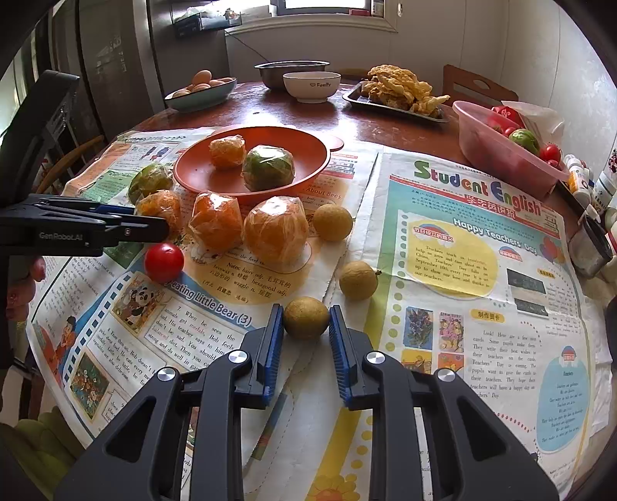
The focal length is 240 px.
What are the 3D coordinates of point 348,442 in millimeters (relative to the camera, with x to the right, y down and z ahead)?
(21, 93, 88)

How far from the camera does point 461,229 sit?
0.174m

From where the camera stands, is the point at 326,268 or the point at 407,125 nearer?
the point at 326,268

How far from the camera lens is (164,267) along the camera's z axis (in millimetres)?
136

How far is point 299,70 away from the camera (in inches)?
16.19

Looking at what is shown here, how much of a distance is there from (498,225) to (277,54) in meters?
1.330

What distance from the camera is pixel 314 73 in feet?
1.330

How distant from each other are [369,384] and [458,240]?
0.508 feet

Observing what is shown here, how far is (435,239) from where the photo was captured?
0.553 ft

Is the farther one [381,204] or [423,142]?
[423,142]

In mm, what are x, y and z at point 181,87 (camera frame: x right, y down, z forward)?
(-542, -726, 732)

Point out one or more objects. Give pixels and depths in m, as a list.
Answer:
- brown fruit [306,317]: 0.112 m

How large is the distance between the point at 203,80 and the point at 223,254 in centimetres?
54.0

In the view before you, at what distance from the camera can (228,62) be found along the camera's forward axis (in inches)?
37.40

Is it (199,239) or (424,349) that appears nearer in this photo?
(424,349)

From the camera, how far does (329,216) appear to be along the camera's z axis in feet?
0.508

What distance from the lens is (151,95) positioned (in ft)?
2.000

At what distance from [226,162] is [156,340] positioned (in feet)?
0.576
